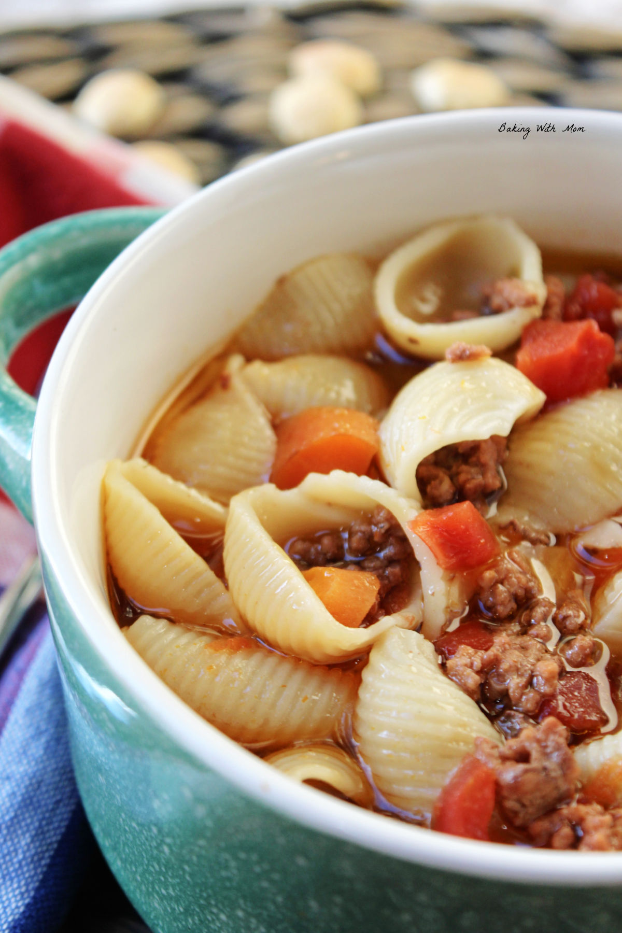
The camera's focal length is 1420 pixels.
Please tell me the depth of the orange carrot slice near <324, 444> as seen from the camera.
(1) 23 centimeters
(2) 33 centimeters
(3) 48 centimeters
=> (1)
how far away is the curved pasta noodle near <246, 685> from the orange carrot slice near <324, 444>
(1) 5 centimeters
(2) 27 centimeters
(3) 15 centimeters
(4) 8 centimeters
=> (1)
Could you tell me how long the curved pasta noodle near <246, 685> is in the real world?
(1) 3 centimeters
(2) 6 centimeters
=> (1)
